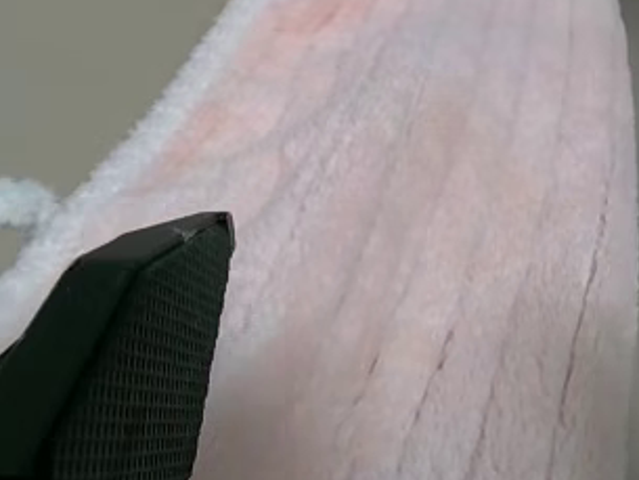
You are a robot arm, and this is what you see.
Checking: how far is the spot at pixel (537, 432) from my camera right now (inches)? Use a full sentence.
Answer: The spot at pixel (537, 432) sits 5.1 in from the camera.
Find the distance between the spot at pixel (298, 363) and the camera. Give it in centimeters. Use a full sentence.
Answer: The spot at pixel (298, 363) has a depth from the camera of 13.7 cm.
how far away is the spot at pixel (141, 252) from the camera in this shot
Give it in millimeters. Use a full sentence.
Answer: Measured from the camera, the spot at pixel (141, 252) is 85 mm away.
